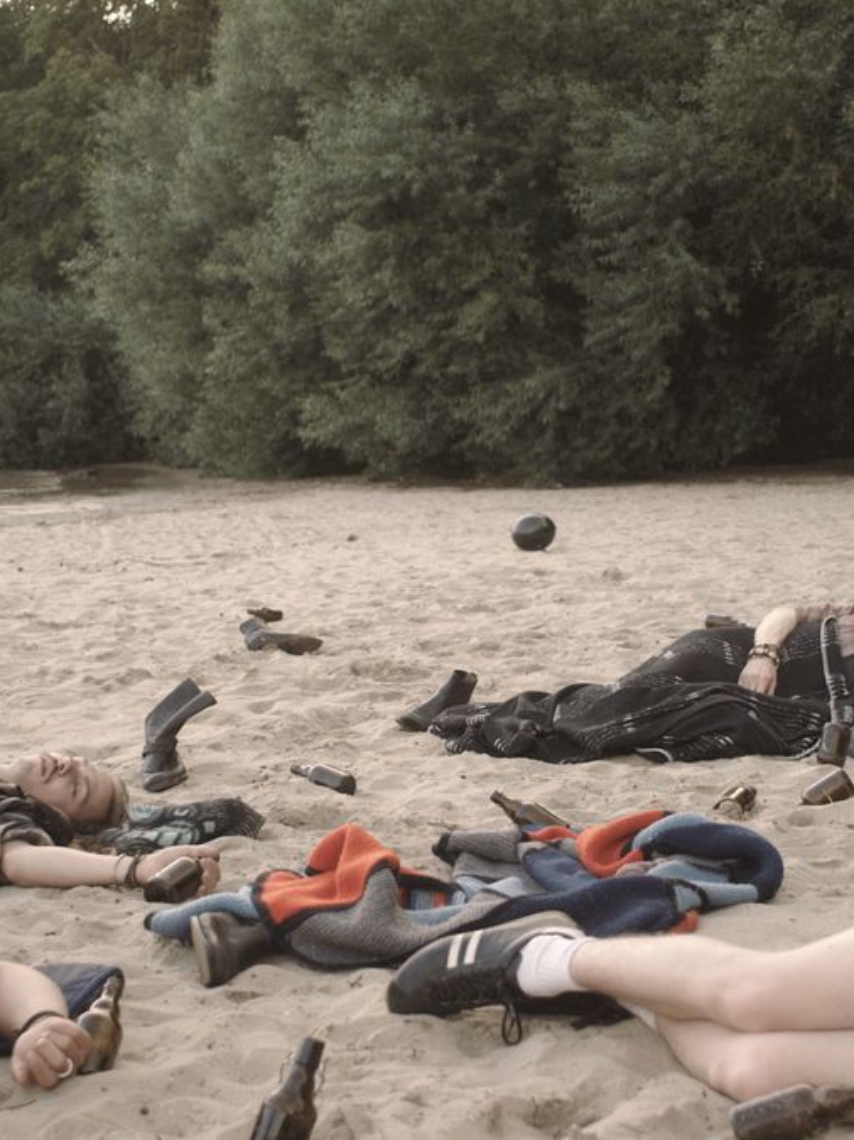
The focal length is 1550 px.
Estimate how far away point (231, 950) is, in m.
3.463
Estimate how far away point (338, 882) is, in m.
3.652
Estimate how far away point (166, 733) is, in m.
5.203
